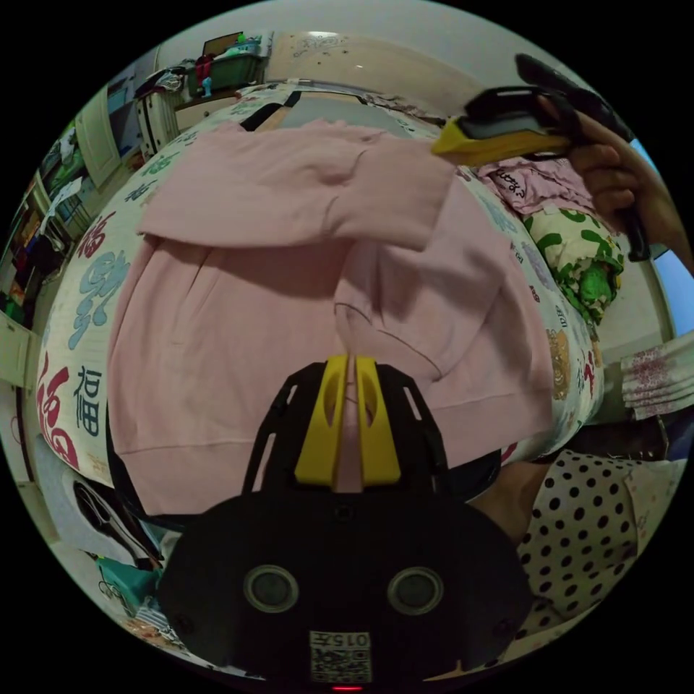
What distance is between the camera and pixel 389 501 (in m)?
0.050

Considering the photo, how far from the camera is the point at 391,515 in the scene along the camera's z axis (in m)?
0.046
